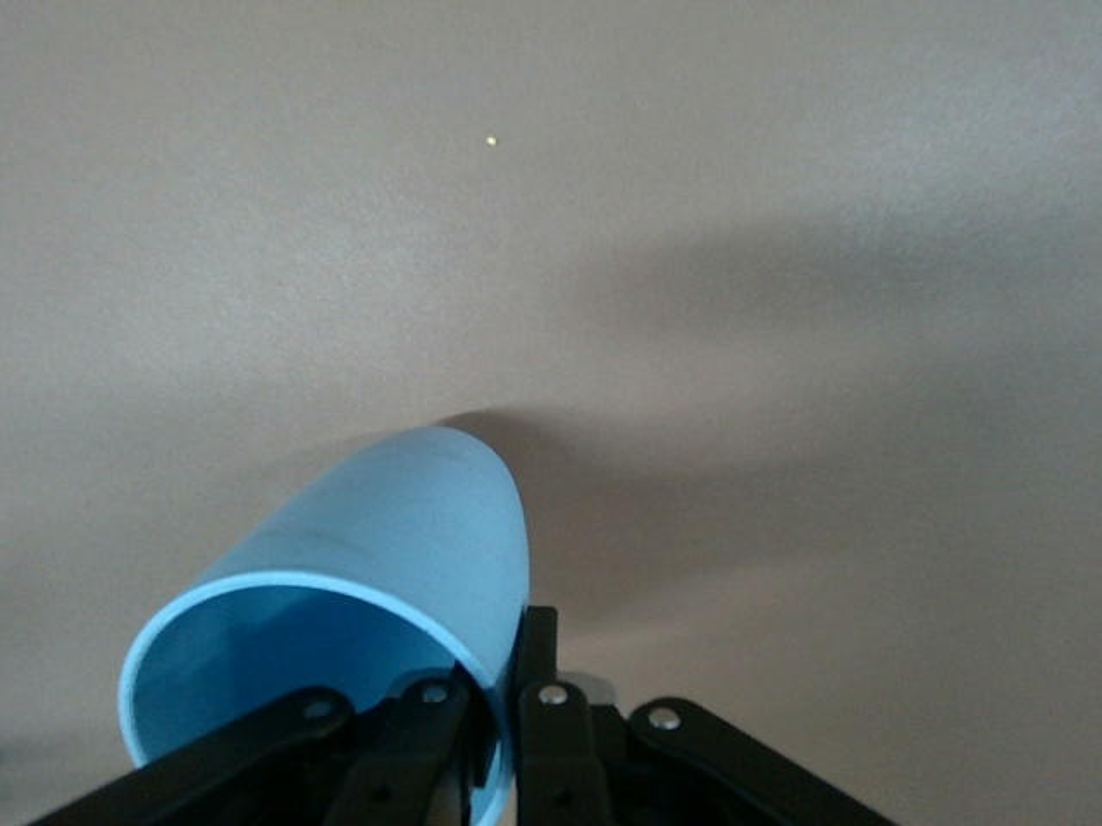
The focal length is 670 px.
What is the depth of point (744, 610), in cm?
24.5
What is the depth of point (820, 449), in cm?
23.1
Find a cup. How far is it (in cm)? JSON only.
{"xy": [384, 577], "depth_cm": 11.8}
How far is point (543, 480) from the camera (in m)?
0.238
